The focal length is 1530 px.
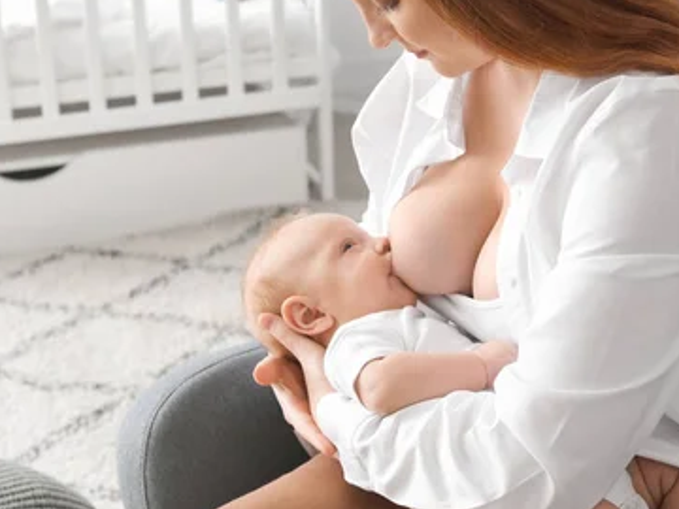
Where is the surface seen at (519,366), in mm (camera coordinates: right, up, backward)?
(148, -92, -1256)

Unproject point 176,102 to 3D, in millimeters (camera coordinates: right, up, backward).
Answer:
(-350, 326, -3298)

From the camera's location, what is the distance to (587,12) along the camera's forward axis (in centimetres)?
127

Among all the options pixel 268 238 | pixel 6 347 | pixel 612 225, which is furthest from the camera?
pixel 6 347

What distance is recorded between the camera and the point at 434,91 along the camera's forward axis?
1577mm

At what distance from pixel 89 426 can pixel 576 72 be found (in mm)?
1516

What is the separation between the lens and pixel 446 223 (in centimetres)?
149

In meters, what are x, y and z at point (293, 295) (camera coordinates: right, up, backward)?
(-0.05, -0.04, -1.50)

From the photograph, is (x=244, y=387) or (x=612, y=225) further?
(x=244, y=387)

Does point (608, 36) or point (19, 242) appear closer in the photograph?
point (608, 36)

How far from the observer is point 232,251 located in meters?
3.29

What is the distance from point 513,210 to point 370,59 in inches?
110

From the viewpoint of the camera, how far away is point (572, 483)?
1.23m

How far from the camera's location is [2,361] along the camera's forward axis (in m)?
2.84

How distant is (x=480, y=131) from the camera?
5.02 ft

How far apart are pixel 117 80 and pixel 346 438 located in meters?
2.03

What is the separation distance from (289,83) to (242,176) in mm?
232

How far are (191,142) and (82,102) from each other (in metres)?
0.25

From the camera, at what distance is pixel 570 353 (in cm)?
122

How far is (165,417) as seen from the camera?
5.02 feet

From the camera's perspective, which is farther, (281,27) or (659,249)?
(281,27)

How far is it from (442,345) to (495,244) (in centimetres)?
11

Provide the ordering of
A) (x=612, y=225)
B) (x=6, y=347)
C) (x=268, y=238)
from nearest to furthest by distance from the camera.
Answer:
(x=612, y=225)
(x=268, y=238)
(x=6, y=347)
